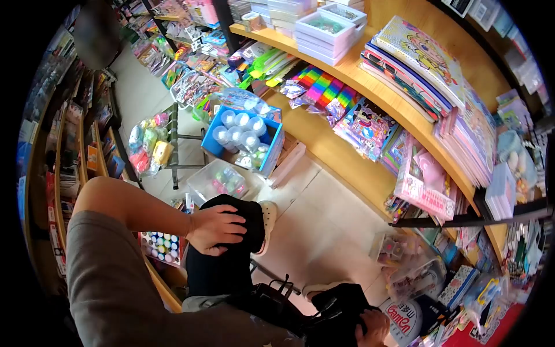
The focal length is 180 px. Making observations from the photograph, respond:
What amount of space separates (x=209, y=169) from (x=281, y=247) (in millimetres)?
525

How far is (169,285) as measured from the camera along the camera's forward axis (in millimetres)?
640

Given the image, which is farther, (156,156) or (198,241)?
(156,156)

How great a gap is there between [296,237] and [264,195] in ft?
0.833

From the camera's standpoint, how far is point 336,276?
777mm

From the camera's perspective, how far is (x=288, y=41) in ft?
1.108

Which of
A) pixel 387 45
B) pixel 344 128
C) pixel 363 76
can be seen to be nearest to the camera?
pixel 387 45

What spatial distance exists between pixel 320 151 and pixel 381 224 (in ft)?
1.558

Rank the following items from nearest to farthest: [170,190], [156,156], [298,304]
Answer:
[156,156] → [298,304] → [170,190]

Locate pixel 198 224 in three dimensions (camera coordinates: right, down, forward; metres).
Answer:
(-0.187, 0.105, 0.326)

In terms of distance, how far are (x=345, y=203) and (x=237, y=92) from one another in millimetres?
665

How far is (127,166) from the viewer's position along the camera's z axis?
2.763 ft

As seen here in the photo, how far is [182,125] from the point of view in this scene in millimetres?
947

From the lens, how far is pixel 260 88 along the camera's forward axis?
767 millimetres

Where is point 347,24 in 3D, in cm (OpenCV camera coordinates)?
(11.8, -29.6, 24.4)

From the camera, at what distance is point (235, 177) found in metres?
0.831

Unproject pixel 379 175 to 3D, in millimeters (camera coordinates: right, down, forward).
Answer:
(420, 8, 745)

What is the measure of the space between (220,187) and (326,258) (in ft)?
2.078

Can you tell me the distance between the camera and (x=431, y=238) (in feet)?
2.130

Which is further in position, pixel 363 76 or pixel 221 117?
pixel 221 117

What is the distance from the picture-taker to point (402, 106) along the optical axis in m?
0.283

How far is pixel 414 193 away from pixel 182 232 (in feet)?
1.688
